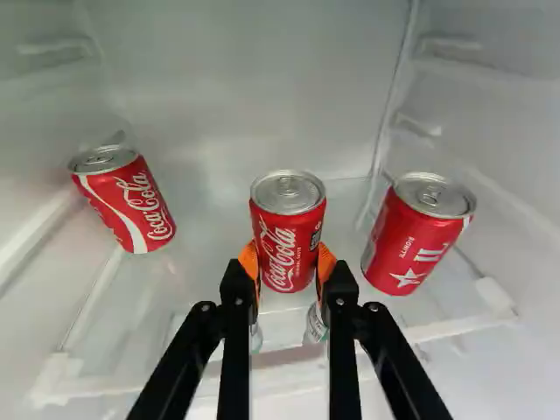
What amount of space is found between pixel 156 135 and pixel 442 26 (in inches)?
14.61

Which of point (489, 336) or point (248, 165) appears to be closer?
point (489, 336)

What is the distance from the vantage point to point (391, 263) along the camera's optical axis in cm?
17.3

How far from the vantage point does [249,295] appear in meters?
0.13

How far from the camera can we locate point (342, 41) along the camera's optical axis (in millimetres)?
248

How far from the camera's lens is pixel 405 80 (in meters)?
0.28

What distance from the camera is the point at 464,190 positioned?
152 millimetres

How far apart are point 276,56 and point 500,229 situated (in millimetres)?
304

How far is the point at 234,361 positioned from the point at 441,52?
0.35 metres

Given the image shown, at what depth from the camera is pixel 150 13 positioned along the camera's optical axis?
8.20 inches

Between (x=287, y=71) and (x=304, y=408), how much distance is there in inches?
17.24

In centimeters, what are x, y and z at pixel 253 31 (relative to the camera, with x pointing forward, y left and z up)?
(23.2, 3.9, 21.1)

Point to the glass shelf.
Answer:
(159,302)

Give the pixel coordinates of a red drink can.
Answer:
(287, 232)

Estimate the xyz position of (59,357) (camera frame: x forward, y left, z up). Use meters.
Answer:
(0.155, 0.179, -0.109)

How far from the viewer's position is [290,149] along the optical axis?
33.0 cm

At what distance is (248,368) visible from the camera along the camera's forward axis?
0.306 feet

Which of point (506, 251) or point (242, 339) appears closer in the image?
point (242, 339)

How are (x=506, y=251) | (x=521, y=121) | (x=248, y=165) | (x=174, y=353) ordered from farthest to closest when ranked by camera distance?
(x=248, y=165), (x=506, y=251), (x=521, y=121), (x=174, y=353)
